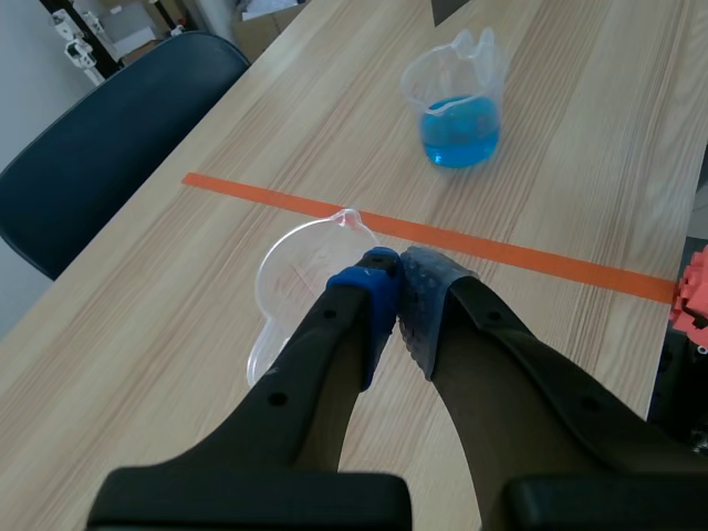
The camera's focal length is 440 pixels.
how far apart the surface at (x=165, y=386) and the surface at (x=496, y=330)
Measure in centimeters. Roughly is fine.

39

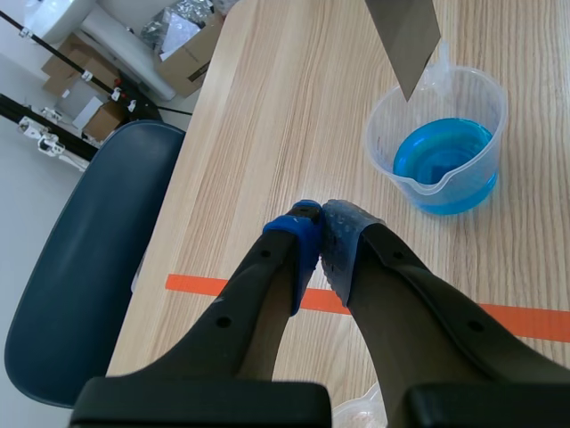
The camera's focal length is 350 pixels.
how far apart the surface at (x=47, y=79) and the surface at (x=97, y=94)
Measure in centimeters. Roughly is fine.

33

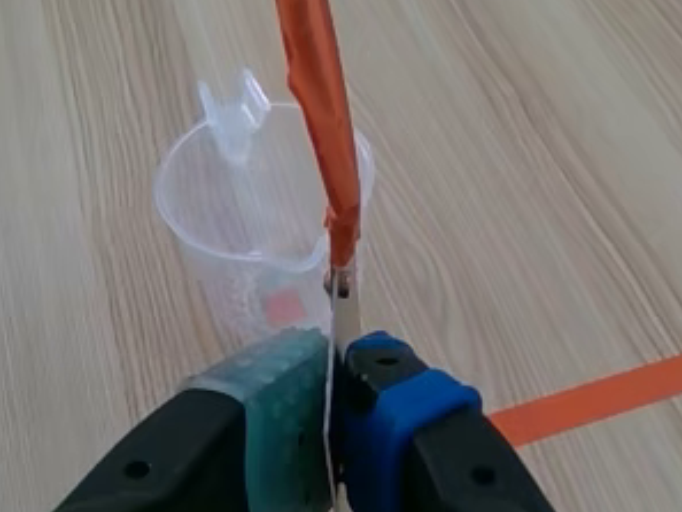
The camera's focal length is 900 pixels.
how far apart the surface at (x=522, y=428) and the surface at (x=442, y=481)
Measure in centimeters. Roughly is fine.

33

